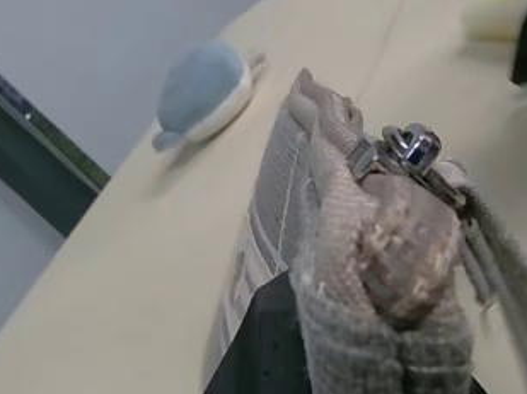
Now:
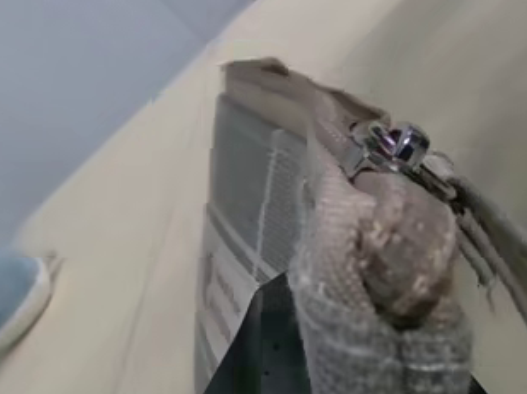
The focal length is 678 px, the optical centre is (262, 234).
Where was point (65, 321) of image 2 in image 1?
[265, 125]
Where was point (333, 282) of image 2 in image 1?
moved
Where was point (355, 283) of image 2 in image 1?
moved
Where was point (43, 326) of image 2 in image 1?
[240, 127]
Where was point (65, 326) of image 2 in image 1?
[264, 130]
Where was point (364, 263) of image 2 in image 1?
moved
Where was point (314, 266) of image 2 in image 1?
moved
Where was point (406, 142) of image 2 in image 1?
on the gripper
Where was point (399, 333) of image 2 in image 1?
on the gripper
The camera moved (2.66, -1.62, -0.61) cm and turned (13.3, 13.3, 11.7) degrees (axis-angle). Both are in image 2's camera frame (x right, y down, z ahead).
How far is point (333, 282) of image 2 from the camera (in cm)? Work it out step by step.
In image 1: it moved, so can't triangulate
Estimated depth ≈ 6.0 cm
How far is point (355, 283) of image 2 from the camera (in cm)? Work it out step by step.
In image 1: it moved, so can't triangulate
Estimated depth ≈ 6.0 cm
